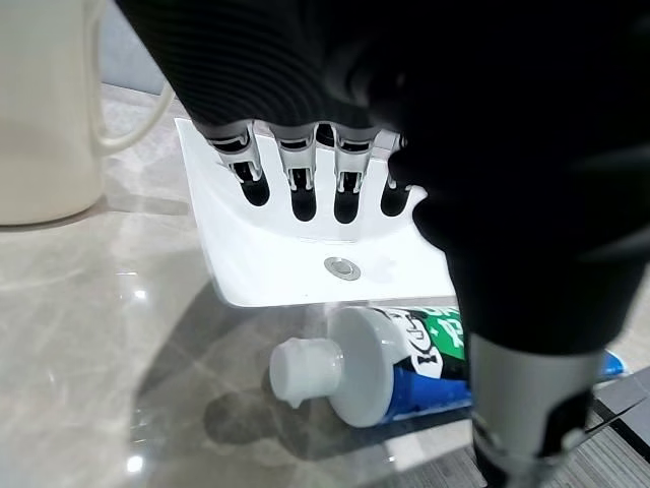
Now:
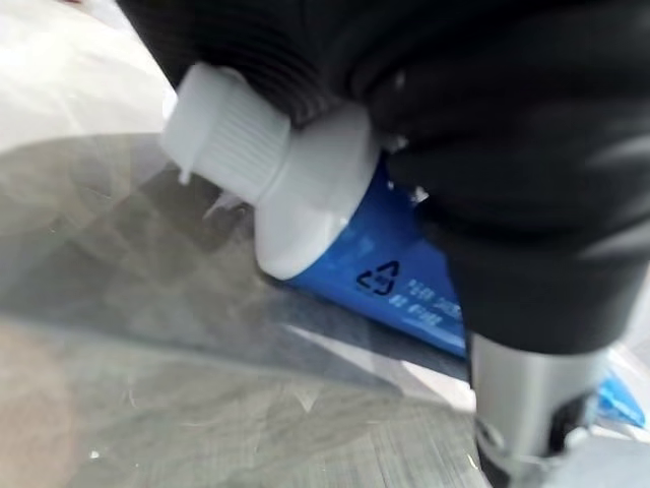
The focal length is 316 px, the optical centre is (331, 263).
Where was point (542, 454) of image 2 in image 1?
on the gripper
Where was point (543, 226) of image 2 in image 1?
on the gripper
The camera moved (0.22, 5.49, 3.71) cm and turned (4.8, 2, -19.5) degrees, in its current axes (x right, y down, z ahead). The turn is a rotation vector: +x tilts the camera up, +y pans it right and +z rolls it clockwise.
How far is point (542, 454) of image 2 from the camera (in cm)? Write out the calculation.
In image 1: it moves with the camera, so can't triangulate
Depth by eye ≈ 8.0 cm
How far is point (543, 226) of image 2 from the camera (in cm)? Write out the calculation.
In image 1: it moves with the camera, so can't triangulate
Depth by eye ≈ 4.8 cm
